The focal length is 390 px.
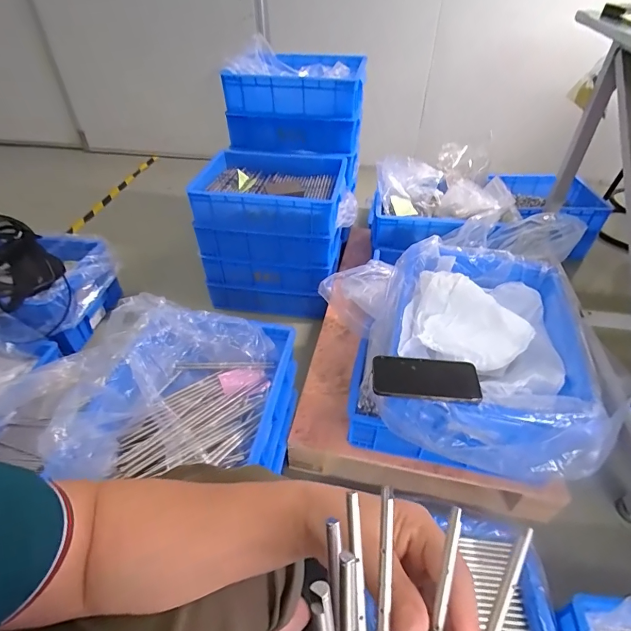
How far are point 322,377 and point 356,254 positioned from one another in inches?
21.94

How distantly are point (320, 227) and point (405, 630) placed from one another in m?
0.924

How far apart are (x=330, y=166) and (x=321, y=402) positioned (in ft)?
2.363

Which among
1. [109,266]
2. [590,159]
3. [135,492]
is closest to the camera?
[135,492]

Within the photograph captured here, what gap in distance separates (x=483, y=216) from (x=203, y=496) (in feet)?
3.264

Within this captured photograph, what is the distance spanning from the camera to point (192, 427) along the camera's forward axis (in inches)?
28.11

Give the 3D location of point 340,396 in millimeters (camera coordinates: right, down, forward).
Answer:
(57, 185, 898)

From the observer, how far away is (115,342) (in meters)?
0.799

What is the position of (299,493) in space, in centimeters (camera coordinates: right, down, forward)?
(-1.2, 13.5, 29.9)

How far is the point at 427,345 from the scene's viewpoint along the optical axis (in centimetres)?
67.5

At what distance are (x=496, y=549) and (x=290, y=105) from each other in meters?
1.157

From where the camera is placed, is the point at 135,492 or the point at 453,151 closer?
the point at 135,492

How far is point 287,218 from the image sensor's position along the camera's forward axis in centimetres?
104.6

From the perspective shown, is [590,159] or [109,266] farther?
[590,159]

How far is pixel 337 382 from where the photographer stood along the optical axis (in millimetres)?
954

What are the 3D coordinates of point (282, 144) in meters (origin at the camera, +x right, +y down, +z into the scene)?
(-0.103, -0.527, 1.215)

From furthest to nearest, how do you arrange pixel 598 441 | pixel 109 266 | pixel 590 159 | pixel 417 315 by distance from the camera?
pixel 590 159 > pixel 109 266 > pixel 417 315 > pixel 598 441

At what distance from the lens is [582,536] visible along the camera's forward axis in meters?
0.851

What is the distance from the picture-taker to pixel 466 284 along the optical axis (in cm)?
70.5

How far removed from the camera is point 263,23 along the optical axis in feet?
5.191

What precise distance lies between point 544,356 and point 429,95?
171.4cm

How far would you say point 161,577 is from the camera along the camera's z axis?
0.296 metres

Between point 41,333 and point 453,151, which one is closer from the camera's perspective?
point 41,333
